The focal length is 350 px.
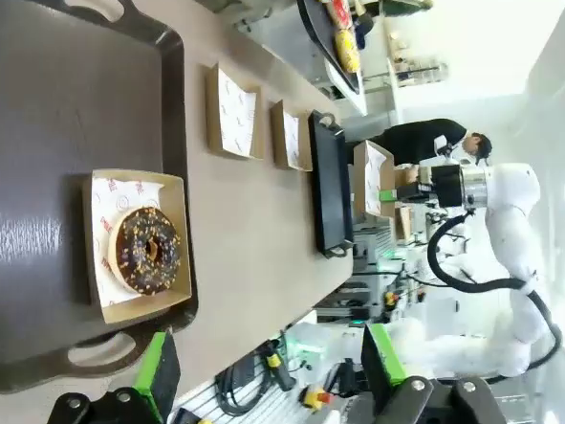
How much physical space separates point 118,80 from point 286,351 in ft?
2.85

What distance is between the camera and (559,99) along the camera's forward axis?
96.58 inches

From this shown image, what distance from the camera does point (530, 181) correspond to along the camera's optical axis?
582 millimetres

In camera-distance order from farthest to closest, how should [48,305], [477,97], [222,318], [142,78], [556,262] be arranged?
[477,97] > [556,262] > [222,318] > [142,78] > [48,305]

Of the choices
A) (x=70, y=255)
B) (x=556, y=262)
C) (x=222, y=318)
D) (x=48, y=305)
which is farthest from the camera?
(x=556, y=262)

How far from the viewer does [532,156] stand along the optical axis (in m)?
3.44

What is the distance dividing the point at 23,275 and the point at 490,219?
78.2 cm

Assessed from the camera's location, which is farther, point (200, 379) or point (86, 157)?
point (200, 379)

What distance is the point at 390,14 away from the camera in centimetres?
438.3

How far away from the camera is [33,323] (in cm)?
24.4

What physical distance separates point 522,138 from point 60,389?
4.89m

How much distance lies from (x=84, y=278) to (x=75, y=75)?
0.707 feet

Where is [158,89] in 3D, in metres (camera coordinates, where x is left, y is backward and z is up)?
(0.164, -0.422, 0.164)

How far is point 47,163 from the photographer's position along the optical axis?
0.28 meters

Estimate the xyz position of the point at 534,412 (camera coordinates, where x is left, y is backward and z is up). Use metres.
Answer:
(-2.794, -2.606, -2.170)

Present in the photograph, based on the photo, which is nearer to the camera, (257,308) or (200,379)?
(200,379)

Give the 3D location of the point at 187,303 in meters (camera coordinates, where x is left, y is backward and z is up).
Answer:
(0.118, -0.411, -0.114)

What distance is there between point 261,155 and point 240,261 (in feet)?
0.64

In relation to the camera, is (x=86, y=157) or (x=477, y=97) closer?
(x=86, y=157)

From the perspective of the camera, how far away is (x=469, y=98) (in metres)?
3.84

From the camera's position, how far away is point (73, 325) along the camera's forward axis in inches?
11.13

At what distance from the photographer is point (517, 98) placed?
3.51 metres

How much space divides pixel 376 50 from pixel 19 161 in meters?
4.64
